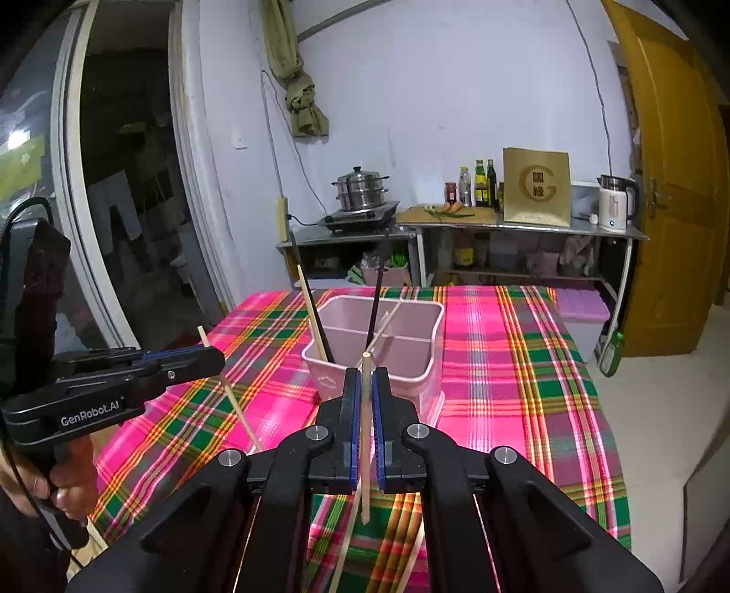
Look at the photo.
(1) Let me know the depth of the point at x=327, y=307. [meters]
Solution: Close to 0.351 meters.
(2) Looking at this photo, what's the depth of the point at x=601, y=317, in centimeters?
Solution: About 95.9 centimeters from the camera.
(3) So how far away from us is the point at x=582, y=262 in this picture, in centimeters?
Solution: Approximately 114.5 centimeters.
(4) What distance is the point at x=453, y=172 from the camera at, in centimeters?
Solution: It's about 136.1 centimeters away.
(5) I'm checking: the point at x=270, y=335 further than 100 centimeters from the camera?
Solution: No.
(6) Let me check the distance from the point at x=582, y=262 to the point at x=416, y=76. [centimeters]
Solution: It's about 135.5 centimeters.
